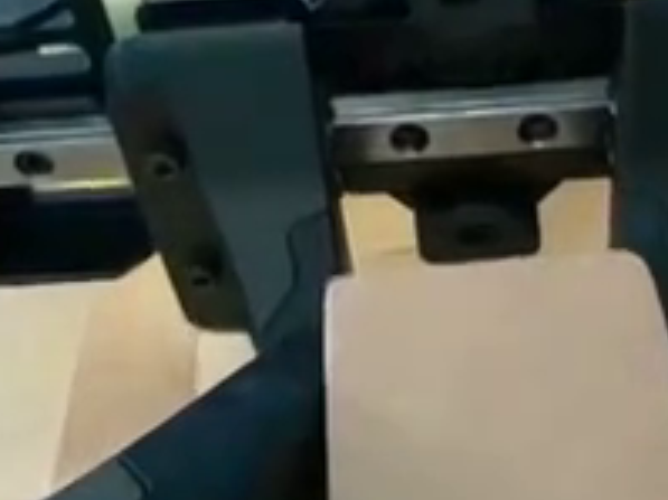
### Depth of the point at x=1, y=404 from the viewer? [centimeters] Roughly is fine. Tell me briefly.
Maybe 42 cm.

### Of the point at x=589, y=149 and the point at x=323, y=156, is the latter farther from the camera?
no

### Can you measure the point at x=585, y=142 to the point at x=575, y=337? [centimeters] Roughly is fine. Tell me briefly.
I get 8 cm.

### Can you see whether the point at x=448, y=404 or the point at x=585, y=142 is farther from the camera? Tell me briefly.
The farther one is the point at x=585, y=142.

